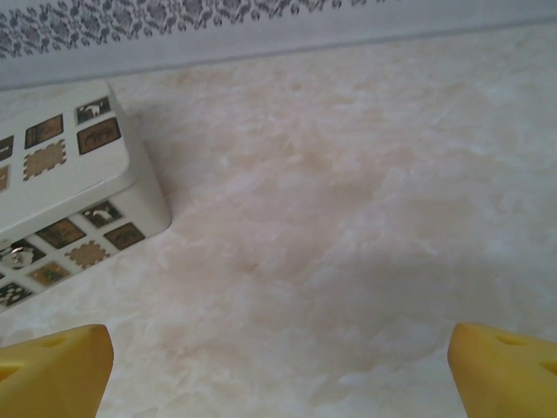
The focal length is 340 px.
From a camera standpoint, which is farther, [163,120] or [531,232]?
[163,120]

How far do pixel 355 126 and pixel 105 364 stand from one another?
13.43 inches

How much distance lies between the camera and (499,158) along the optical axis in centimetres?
31.2

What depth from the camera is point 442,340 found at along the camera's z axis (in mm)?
231

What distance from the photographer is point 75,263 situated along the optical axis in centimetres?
31.7

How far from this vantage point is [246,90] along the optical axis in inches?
18.15

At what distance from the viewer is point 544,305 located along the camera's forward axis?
0.759 ft

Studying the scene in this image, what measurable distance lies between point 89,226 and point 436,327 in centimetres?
29.0

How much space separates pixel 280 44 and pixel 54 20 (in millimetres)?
369

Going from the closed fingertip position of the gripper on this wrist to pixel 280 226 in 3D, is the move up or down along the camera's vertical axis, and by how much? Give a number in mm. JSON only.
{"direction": "up", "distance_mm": 22}

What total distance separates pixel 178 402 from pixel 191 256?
12.0cm

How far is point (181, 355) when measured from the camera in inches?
10.23

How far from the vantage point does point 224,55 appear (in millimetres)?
553

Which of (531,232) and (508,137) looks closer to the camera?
(531,232)

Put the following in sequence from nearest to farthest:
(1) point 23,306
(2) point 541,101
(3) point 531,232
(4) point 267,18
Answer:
(3) point 531,232 < (1) point 23,306 < (2) point 541,101 < (4) point 267,18

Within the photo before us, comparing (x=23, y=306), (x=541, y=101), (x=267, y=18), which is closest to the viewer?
(x=23, y=306)

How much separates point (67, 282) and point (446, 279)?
335 mm

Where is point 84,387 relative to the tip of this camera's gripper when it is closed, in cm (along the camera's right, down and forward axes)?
(-4.7, 0.7, -1.2)

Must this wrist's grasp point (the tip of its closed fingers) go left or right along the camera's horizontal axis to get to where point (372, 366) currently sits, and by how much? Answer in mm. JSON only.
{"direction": "right", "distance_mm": 62}

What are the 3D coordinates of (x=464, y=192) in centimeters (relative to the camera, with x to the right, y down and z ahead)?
(16.3, -1.8, 29.8)

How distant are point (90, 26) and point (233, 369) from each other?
578mm

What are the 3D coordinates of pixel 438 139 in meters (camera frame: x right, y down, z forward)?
(0.160, -0.073, 0.340)

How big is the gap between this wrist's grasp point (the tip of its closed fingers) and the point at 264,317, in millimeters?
179

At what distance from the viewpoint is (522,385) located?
68 mm

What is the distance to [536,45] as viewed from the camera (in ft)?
1.307

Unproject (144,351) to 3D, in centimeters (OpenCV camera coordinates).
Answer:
(-10.5, 10.9, 26.8)
